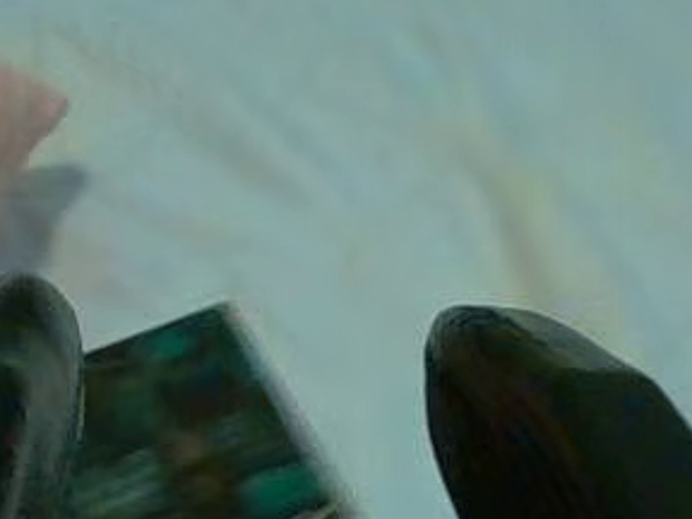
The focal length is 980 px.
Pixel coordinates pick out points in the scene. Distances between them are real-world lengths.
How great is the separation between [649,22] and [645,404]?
47.9 cm

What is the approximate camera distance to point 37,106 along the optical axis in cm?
38.2

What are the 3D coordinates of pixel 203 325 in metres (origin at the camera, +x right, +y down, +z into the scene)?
(-0.053, 0.024, 0.351)

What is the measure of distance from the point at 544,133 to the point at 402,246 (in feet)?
0.333

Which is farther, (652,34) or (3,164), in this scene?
(652,34)

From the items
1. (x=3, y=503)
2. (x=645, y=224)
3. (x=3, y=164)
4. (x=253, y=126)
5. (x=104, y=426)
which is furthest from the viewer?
(x=253, y=126)

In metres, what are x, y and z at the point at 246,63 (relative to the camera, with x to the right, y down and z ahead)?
(-0.052, -0.101, 0.499)

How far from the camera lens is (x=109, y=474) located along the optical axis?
294mm

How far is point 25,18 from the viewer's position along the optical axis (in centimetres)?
54.3

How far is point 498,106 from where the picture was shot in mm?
465

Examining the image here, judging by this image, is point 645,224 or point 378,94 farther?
point 378,94

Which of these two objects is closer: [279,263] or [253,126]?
[279,263]

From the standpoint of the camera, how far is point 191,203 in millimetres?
412

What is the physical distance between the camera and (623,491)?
0.069 m

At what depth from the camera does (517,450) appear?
0.083m

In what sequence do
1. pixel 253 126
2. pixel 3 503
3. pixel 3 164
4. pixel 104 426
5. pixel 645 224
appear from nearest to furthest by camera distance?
pixel 3 503 < pixel 104 426 < pixel 3 164 < pixel 645 224 < pixel 253 126

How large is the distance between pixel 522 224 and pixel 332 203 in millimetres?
76

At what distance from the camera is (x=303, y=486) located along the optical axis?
0.979 feet

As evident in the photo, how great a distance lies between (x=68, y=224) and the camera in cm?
40.2

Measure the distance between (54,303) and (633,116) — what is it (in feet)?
1.303

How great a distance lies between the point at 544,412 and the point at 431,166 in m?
0.356

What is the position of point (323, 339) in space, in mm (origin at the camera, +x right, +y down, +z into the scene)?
(-9, 29, 350)

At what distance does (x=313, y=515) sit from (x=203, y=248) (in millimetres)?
135
